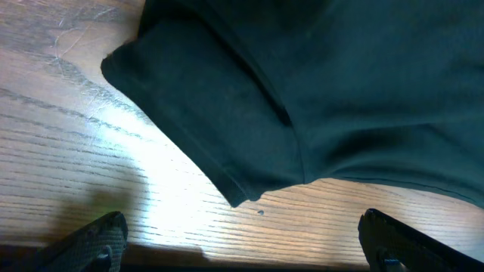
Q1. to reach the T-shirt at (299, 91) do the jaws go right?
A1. yes

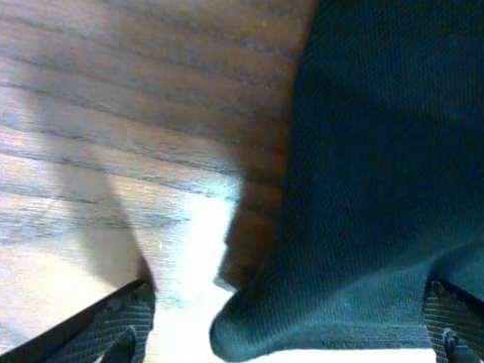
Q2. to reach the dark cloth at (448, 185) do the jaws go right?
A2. yes

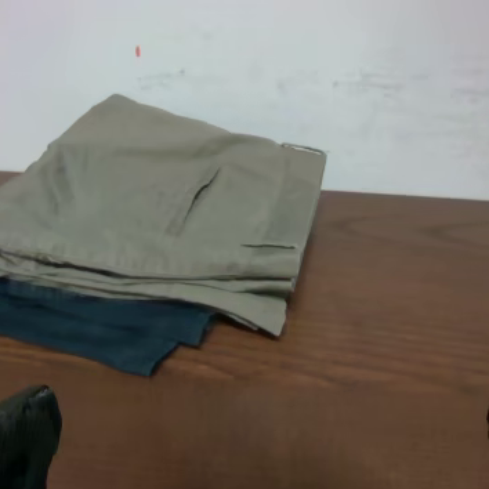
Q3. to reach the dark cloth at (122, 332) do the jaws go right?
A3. no

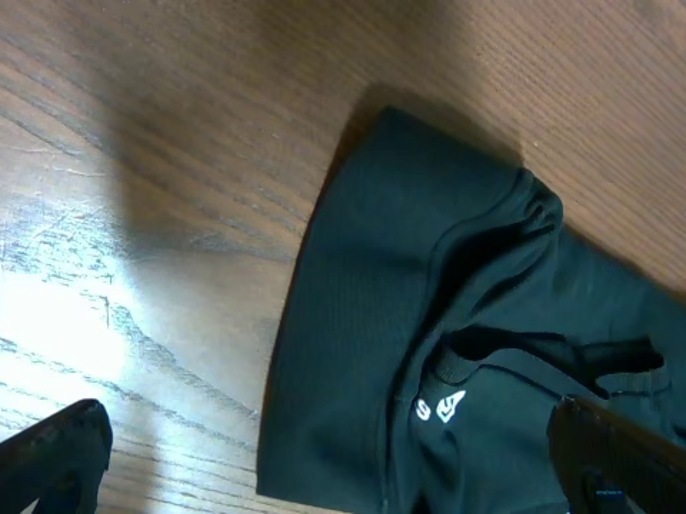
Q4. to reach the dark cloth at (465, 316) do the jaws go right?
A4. yes

